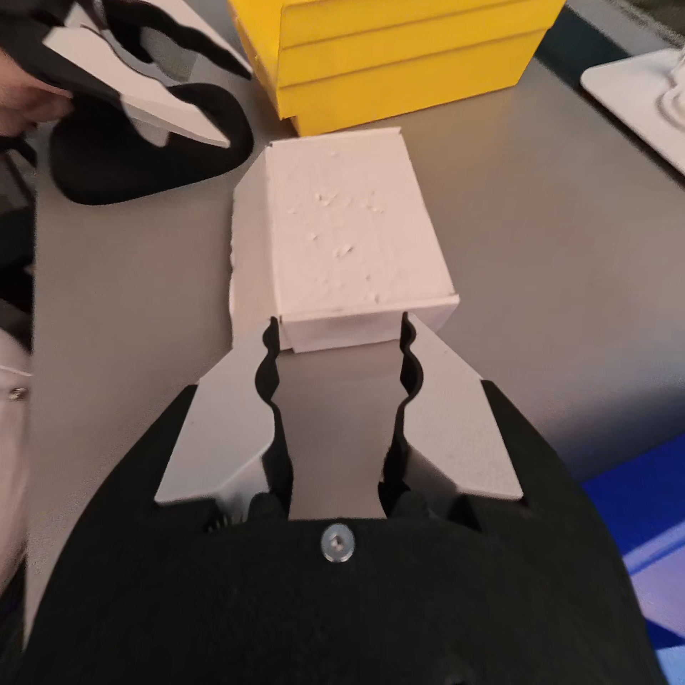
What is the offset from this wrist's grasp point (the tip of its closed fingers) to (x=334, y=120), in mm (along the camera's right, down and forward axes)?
(-6, -213, 139)

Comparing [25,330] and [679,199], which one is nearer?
[679,199]

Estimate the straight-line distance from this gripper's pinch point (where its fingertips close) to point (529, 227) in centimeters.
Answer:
21.9

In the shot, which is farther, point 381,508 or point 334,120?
point 334,120

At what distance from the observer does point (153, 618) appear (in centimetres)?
4.2

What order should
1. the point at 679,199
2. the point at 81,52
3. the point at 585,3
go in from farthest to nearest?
the point at 585,3, the point at 679,199, the point at 81,52

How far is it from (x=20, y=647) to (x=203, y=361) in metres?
0.30

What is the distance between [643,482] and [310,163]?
26.8 cm

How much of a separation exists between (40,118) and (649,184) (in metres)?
0.56

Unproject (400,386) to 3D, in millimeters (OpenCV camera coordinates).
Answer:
(41, 31, 203)

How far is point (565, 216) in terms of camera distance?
0.865ft

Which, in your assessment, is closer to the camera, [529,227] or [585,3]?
[529,227]

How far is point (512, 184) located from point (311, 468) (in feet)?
1.02

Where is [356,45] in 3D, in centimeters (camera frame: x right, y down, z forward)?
(1.2, -24.7, 23.9)

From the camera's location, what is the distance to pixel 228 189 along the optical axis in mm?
273

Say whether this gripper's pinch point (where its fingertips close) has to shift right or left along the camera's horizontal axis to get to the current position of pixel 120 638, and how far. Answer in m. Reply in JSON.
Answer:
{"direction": "left", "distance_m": 0.030}

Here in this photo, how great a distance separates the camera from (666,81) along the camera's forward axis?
1.096 ft

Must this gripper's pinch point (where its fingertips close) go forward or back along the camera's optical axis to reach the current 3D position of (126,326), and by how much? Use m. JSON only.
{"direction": "forward", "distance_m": 0.066}

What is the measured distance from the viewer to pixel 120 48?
14.08 inches

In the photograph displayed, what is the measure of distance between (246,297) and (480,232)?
0.685 ft

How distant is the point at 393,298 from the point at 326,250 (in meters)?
0.05

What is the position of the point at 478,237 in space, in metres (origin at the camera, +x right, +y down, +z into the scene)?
(0.120, -0.092, 0.253)

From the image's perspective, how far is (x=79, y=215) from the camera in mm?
259

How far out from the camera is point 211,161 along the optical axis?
0.888 feet

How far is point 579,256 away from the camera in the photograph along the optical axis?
0.809 feet

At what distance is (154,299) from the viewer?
228mm

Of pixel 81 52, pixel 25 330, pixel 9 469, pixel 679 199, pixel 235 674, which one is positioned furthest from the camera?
pixel 25 330
